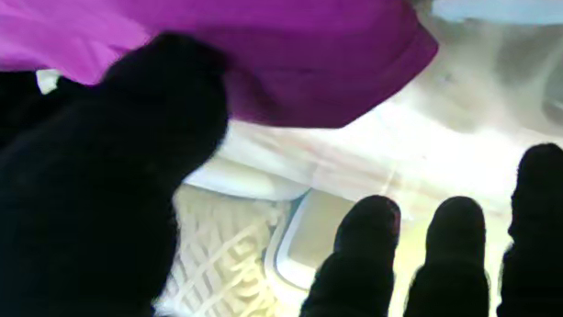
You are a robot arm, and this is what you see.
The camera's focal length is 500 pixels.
> Say the depth of the spot at pixel (x=557, y=111).
a. 6.3 centimeters
b. 13.4 centimeters
b
> The spot at pixel (x=395, y=128) from the spot at pixel (x=322, y=175), distance?
a. 4.2 centimeters
b. 7.3 centimeters
c. 22.4 centimeters
d. 12.8 centimeters
c
> In this picture, how far from the camera is the spot at pixel (x=242, y=203)?
a. 708.2 centimeters
b. 68.5 centimeters
c. 149.2 centimeters
d. 325.1 centimeters
b
